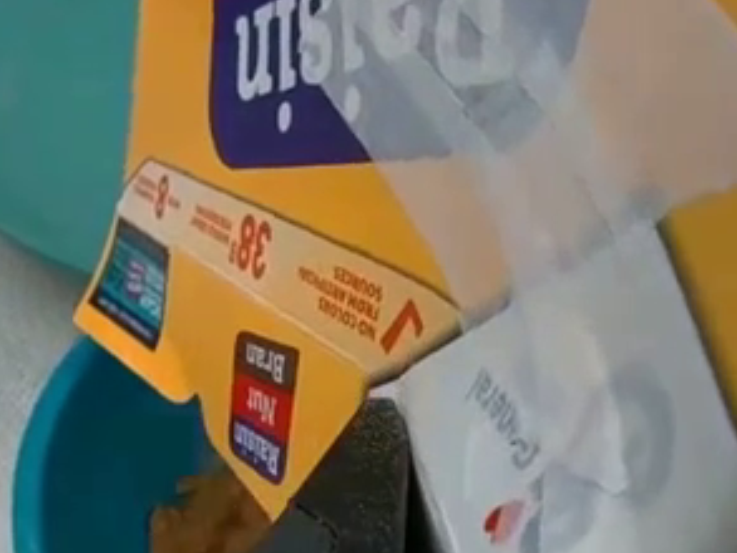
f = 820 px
Where in the image do you see the cereal box, and how far from the camera (in mm)?
column 567, row 154, 77mm
Work out how far point column 290, row 398 is from point column 677, row 363.
66mm
For this image, determine the depth of point column 579, row 302.
74mm
